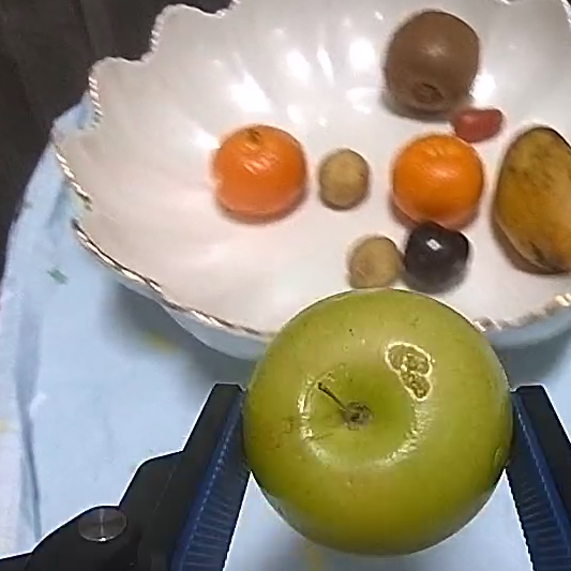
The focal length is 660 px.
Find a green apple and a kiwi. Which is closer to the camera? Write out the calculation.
Green apple: at (378, 421), depth ≈ 9.8 cm
Kiwi: at (432, 62), depth ≈ 34.6 cm
Depths: 9.8 < 34.6
Closer: green apple
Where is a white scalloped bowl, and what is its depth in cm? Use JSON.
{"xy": [160, 105], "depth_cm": 33.5}
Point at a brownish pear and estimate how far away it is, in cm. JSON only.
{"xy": [547, 200], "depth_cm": 26.7}
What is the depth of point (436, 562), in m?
0.21
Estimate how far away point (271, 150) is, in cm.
30.3
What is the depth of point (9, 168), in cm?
47.8
